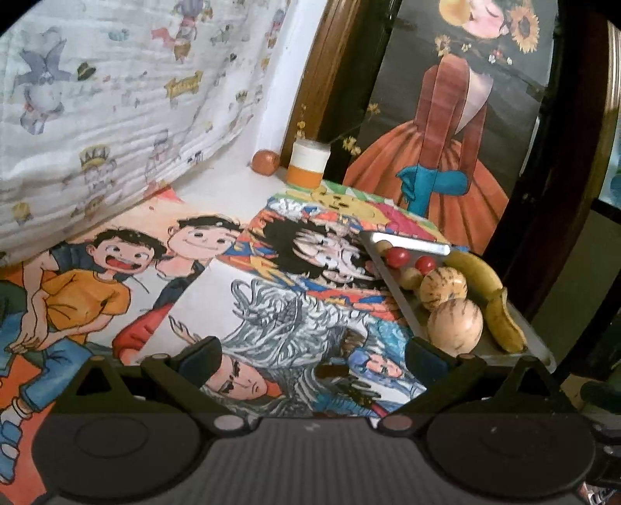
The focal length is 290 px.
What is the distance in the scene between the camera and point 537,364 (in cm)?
7.0

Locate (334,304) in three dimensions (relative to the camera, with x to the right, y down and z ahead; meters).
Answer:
(0.020, 0.032, 0.262)

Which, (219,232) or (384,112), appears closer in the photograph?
(219,232)

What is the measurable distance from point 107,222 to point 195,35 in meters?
0.225

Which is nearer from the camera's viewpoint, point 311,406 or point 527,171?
point 311,406

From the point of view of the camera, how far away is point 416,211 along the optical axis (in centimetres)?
93.9

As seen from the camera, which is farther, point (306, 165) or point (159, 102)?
point (306, 165)

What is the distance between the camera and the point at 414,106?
2.553ft

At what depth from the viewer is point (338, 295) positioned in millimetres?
282

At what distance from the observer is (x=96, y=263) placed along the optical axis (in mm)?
198

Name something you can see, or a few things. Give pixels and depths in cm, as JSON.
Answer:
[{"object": "cartoon drawings", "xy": [272, 311], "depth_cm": 22.5}]

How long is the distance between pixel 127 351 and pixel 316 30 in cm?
76.5

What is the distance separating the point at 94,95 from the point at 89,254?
13.9 centimetres

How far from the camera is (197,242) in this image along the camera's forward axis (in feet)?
0.963

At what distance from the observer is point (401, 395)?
0.580ft

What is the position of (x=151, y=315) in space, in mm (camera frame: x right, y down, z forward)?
(-114, 33, 179)

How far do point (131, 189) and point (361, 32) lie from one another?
871 mm

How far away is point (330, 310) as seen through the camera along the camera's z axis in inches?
9.97
